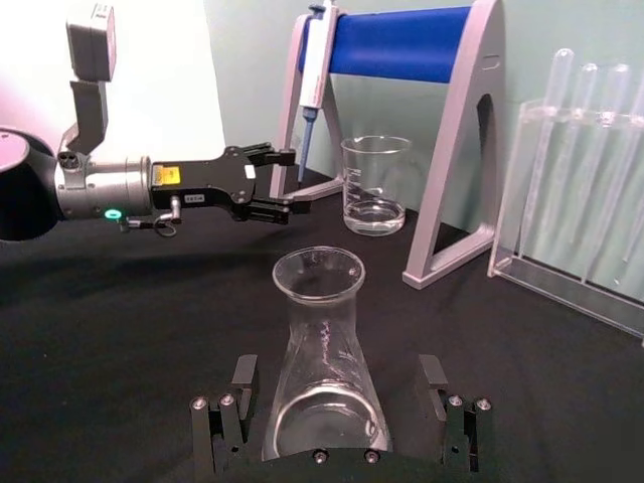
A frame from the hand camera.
When you look at this photo, can you tell me which of the two, the flask @ (x=321, y=322) or the spot at pixel (x=256, y=446), is positioned farther away from the camera that took it?
The spot at pixel (x=256, y=446)
Which is farther out, the spot at pixel (x=168, y=351) or the spot at pixel (x=300, y=71)?
The spot at pixel (x=300, y=71)
The spot at pixel (x=375, y=275) and the spot at pixel (x=465, y=385): which of them is farther from the lens?
The spot at pixel (x=375, y=275)
Verify: the spot at pixel (x=535, y=459) has smaller depth from the camera than the spot at pixel (x=110, y=309). True or false?
True
Find the real distance, not the image one, between the spot at pixel (x=465, y=385) and the flask @ (x=321, y=322).
Roughly 18.3 centimeters
How far does the spot at pixel (x=300, y=71) sit from the spot at pixel (x=168, y=351)?
Roughly 39.8 centimeters
I want to know how far the spot at pixel (x=535, y=459) is from the spot at pixel (x=375, y=275).
Roughly 23.5 centimeters
